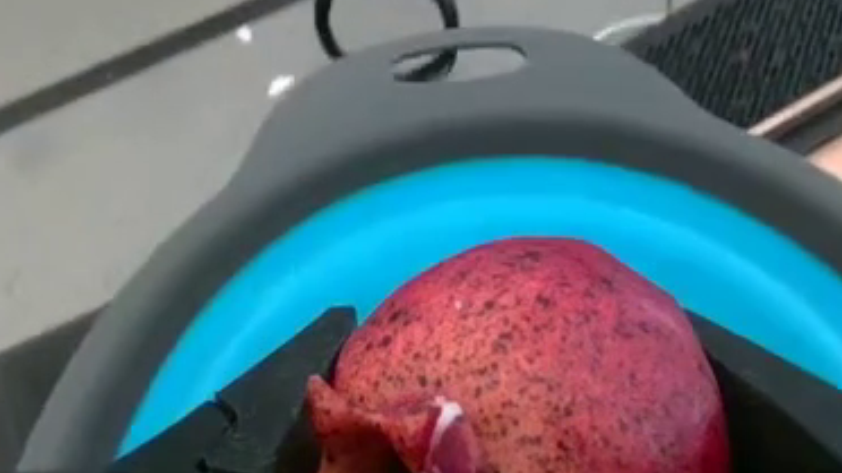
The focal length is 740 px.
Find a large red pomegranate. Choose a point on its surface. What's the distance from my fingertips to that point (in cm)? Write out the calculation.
Where the fingertips would meet: at (513, 334), depth ≈ 11.0 cm
Large red pomegranate: at (533, 415), depth ≈ 7.1 cm
Ahead = object depth − fingertip depth = 7.1 − 11.0 = -3.9 cm
Right of the fingertips ≈ -0.2 cm
Down from the fingertips ≈ 0.1 cm
Total distance = √(ahead² + right² + down²) = √((-3.9)² + (-0.2)² + 0.1²) = 3.9 cm
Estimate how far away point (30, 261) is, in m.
1.349
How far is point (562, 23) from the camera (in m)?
1.614
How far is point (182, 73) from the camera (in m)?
1.569
